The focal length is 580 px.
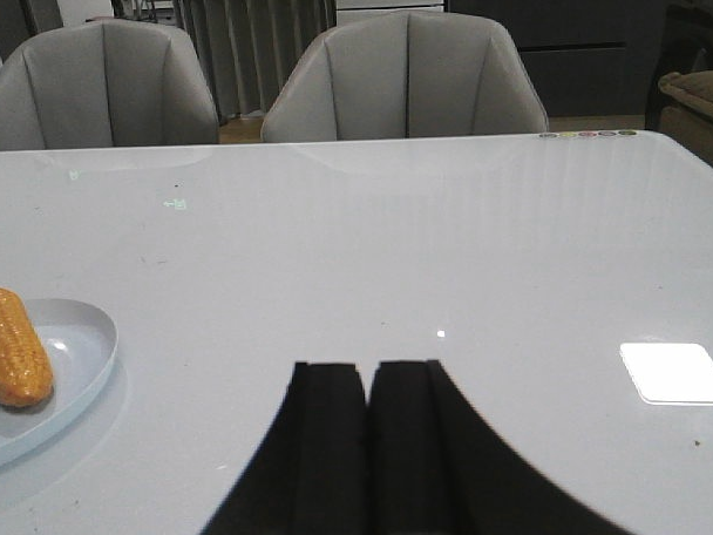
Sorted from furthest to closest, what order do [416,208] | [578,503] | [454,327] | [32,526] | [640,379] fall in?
[416,208] > [454,327] > [640,379] > [32,526] > [578,503]

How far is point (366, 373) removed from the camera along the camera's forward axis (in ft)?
1.303

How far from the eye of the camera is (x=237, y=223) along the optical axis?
635 mm

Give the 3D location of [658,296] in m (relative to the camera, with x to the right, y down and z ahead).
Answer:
(0.241, 0.023, 0.465)

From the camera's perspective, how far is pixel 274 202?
2.237ft

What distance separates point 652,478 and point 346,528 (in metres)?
0.294

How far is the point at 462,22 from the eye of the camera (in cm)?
100.0

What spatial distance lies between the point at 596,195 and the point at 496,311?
0.278 m

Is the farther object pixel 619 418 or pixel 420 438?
pixel 619 418

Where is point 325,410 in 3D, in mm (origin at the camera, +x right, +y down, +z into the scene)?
(-5, 24, 100)

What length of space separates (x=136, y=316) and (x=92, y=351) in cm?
4.9

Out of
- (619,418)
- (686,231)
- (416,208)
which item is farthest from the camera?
(416,208)

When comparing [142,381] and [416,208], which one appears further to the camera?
[416,208]

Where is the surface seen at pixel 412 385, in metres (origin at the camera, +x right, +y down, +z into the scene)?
(0.010, 0.022, 0.108)

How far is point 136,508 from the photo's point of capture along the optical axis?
0.311m

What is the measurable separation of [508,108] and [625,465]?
723 mm

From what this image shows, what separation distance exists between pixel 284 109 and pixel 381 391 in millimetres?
938

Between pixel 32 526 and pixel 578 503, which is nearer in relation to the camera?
pixel 578 503

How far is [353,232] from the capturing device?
599 millimetres

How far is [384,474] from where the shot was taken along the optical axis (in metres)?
0.087

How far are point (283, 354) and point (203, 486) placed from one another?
11.8cm

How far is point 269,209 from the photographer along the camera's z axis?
0.665 m

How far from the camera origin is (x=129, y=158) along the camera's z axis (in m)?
0.860
